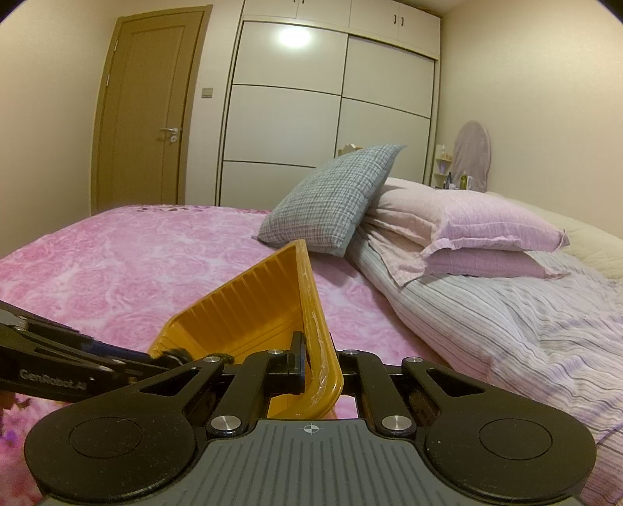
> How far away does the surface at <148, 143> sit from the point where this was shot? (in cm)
188.8 centimetres
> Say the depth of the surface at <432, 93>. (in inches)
84.1 inches
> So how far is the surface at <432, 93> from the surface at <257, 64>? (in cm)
154.6 centimetres
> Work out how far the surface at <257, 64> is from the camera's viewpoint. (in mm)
1847 millimetres
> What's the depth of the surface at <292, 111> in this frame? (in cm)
203.3 centimetres
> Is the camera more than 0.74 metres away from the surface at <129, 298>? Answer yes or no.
no
